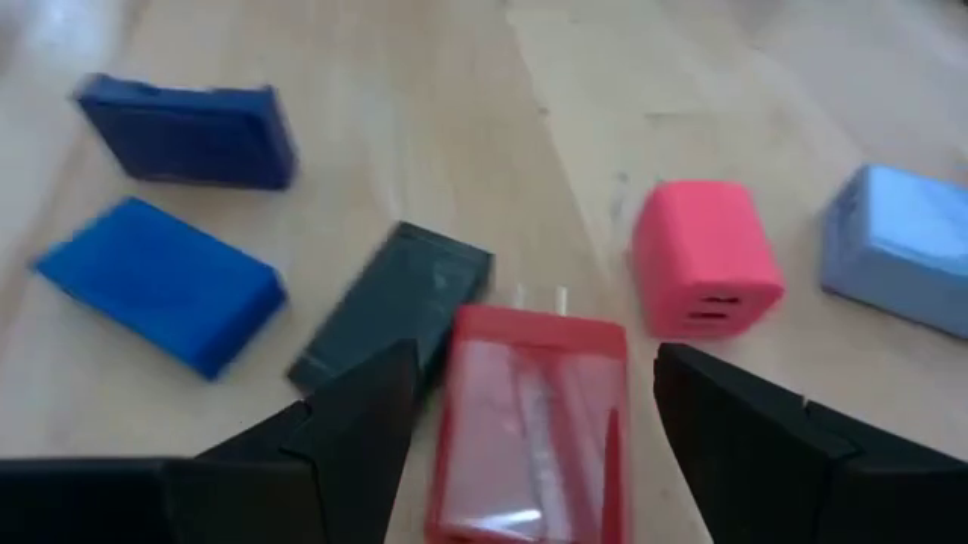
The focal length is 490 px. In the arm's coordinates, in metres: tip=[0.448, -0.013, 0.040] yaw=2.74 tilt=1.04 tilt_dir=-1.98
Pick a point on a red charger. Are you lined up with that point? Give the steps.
Red charger: at (522, 416)
Spot straight below the gripper: (530, 374)
Error right in the image ≈ -0.002 m
Error up in the image ≈ -0.010 m
Image right, in the arm's axes = (cos(yaw), sin(yaw)) = (cos(2.74), sin(2.74)) = (-0.920, 0.391)
Image up, in the arm's axes = (-sin(yaw), cos(yaw)) = (-0.391, -0.920)
Move = error right × image right + error up × image up = -0.002 × (-0.920, 0.391) + (-0.010) × (-0.391, -0.920) = (0.006, 0.008) m
Goal = tip + move = (0.448, -0.013) + (0.006, 0.008) = (0.454, -0.005) m
Length of the move = √(0.006² + 0.008²) = 0.010 m
Lined up (within 0.02 m)? 0.010 < 0.02, so yes
